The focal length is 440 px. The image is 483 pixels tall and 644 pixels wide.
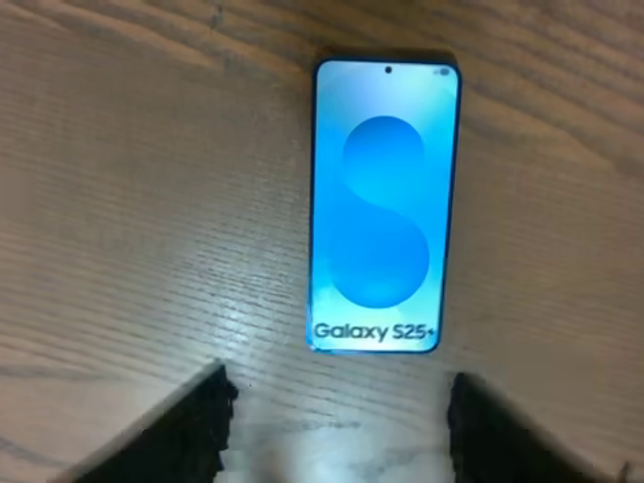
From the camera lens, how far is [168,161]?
0.232 m

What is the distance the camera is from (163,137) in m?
0.229

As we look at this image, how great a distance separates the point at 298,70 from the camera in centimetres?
22.3

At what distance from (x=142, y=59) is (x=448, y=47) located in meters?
0.155

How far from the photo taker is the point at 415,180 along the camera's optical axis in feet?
0.747

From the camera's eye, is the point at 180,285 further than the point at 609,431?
No

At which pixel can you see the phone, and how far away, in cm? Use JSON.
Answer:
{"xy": [384, 201], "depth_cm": 23.0}

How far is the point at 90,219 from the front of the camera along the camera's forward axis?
0.778 ft

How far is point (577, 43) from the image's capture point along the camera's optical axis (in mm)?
222

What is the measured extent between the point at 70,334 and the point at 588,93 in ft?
1.036

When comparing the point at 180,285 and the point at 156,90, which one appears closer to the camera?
the point at 156,90

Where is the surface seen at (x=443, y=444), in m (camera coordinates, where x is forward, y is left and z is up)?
(0.270, -0.076, -0.128)

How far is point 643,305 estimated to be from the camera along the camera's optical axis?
253 millimetres

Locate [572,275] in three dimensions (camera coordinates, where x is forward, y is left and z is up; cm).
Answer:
(24.8, -14.7, -2.0)

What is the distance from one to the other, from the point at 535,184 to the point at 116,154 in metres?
0.227

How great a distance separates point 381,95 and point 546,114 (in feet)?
0.301

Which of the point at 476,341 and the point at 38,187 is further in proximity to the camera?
the point at 476,341

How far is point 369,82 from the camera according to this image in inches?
8.58
